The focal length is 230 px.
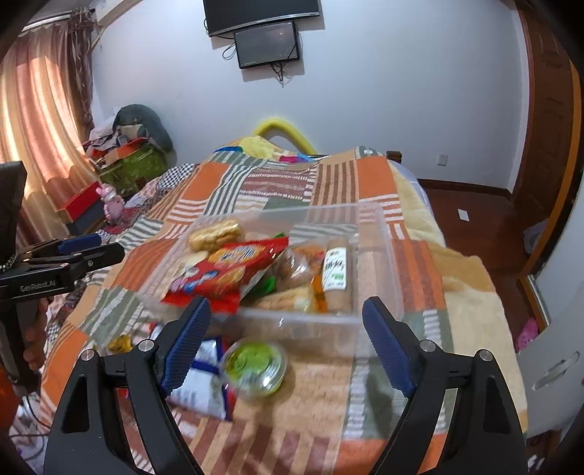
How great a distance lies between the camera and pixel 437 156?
1.339 m

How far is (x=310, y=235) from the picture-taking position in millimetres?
292

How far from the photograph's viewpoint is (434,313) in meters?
0.183

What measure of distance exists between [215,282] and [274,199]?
42.8 cm

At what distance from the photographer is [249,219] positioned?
29.7 cm

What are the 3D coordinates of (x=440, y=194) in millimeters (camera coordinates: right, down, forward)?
(1198, -378, 1422)

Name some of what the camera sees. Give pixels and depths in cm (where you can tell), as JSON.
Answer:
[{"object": "wooden door", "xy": [547, 110]}, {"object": "puffed rice bar", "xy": [215, 234], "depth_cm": 28.1}, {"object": "green jelly cup", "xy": [255, 365], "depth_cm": 16.4}, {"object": "long wrapped biscuit pack", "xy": [335, 278], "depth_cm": 21.9}, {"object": "red biscuit bag", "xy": [226, 272], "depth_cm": 19.2}, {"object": "blue-white packet", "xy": [202, 380], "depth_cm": 15.3}]

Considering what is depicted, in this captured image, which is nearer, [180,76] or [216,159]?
[216,159]

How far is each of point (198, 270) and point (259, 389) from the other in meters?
0.126

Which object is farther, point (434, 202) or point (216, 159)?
point (434, 202)

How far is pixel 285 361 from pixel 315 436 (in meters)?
0.072

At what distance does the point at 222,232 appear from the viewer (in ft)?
0.923

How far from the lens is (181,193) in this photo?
0.682m

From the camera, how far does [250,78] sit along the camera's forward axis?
1.208 metres

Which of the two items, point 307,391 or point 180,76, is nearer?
point 307,391

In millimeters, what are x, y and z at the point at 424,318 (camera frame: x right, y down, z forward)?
(138, 75, 184)

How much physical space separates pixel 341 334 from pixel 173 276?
206 mm

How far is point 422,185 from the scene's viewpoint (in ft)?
4.889
